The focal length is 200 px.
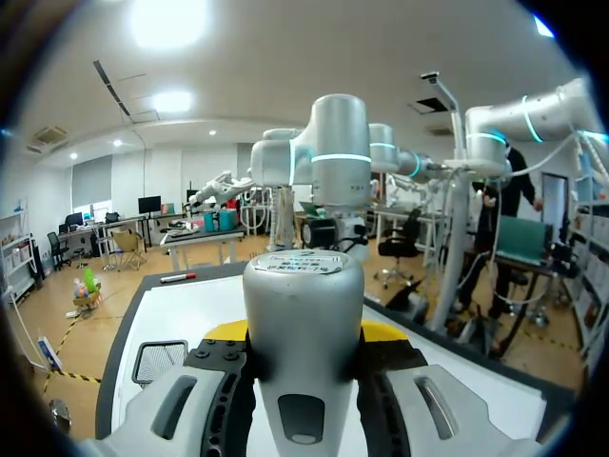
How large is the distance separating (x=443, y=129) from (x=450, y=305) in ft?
13.301

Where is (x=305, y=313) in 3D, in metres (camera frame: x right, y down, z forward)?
(-0.001, 0.028, 0.068)

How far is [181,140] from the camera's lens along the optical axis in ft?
12.215

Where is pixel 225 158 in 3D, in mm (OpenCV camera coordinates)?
(-2200, -2012, 4659)

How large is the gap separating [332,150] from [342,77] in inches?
105.47

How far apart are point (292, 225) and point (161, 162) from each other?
13.166ft

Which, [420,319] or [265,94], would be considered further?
[265,94]

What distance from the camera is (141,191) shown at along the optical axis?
11.757 feet

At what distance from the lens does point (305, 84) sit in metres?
2.267

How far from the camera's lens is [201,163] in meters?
4.345

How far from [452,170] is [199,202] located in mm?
1838

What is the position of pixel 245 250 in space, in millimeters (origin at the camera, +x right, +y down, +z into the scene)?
(-1169, 275, 3528)

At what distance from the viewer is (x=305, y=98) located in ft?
9.006

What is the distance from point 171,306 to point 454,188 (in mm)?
1232

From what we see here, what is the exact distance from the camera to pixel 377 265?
293.2 cm

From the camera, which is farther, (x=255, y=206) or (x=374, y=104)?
(x=255, y=206)

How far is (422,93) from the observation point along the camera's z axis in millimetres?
2078

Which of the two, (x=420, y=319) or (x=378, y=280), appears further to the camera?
(x=378, y=280)

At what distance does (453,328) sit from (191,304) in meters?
1.415

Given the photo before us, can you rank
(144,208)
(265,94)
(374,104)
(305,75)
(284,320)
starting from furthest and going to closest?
1. (144,208)
2. (374,104)
3. (265,94)
4. (305,75)
5. (284,320)

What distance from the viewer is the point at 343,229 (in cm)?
30.4

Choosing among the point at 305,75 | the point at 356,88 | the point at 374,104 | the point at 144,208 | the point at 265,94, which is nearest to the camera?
the point at 305,75

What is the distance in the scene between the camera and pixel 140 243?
10.996 ft
